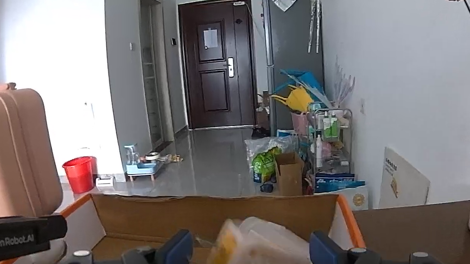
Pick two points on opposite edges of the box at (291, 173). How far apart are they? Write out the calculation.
Real size ≈ 18.2 cm
Endpoints: (276, 175), (301, 173)
Apparent size = √((301 - 276)² + (175 - 173)²) = 25 px
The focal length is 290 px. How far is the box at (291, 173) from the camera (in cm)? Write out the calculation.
Distance from the camera = focal length × real size / apparent size = 290 × 18.2 / 25 = 211.1 cm
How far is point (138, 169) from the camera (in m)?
2.601
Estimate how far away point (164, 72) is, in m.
3.576
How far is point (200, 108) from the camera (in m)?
4.499
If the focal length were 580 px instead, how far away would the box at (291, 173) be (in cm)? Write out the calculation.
Distance from the camera = focal length × real size / apparent size = 580 × 18.2 / 25 = 422.2 cm
